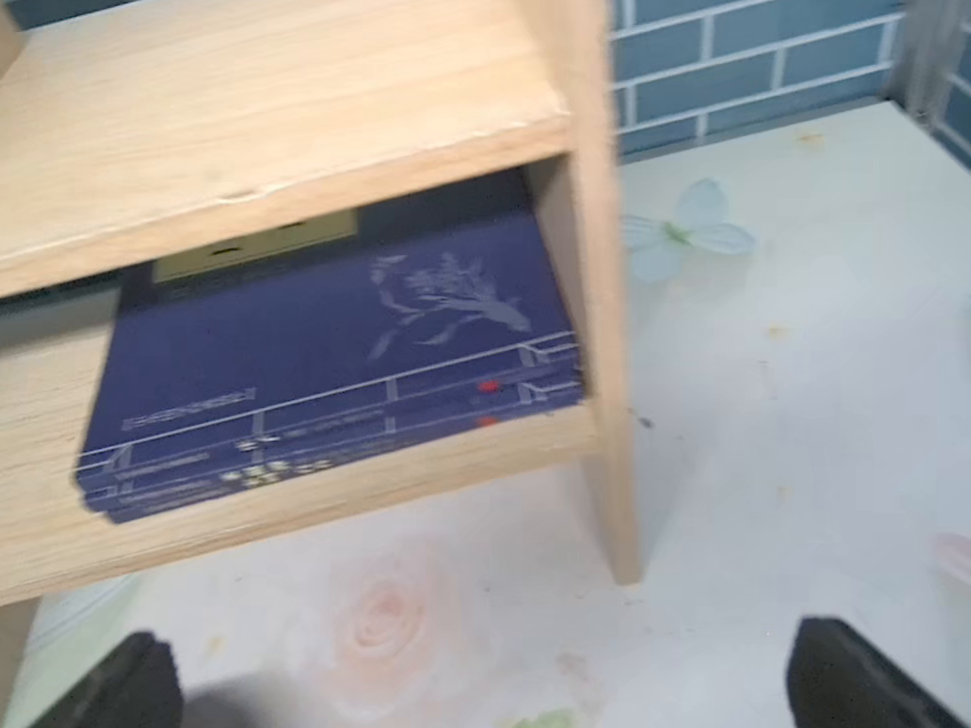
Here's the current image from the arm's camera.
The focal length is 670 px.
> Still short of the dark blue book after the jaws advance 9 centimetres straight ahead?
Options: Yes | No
Yes
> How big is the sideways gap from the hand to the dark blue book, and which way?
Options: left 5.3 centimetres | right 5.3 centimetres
left 5.3 centimetres
